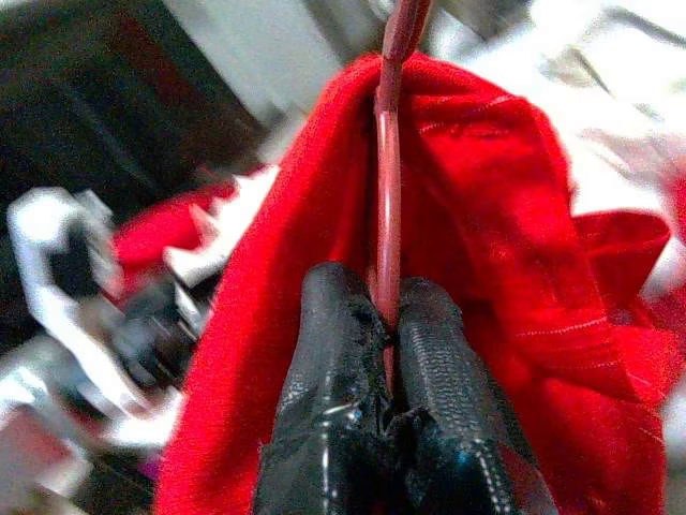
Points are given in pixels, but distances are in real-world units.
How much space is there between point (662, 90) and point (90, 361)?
0.403m

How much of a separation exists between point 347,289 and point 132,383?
169 millimetres

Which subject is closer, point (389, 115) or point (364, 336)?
point (364, 336)

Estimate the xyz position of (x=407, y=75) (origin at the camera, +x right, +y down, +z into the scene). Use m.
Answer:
(0.017, -0.047, 0.110)

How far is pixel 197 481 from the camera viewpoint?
0.086 metres

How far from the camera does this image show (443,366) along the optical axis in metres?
0.063

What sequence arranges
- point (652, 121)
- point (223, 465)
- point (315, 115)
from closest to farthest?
point (223, 465) → point (315, 115) → point (652, 121)

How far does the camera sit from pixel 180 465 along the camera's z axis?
87mm

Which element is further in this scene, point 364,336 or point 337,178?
point 337,178

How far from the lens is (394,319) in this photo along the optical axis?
3.14 inches

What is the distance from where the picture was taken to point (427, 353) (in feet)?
0.214

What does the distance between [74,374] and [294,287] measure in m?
0.169

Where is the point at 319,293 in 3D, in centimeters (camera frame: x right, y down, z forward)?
(-0.4, 0.7, 8.1)

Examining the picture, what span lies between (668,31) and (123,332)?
43.4 centimetres

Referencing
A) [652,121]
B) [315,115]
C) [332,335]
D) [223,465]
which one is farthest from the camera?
[652,121]

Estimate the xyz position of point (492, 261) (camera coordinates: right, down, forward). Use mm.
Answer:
(46, 1, 131)

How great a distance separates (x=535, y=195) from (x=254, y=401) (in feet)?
0.303

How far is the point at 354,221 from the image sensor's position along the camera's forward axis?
0.368ft

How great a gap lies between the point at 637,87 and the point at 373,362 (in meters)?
0.378

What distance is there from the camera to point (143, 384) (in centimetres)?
20.6

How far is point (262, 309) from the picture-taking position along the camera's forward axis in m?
0.097

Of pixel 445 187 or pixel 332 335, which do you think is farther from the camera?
pixel 445 187

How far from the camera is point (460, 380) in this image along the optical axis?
6.1cm
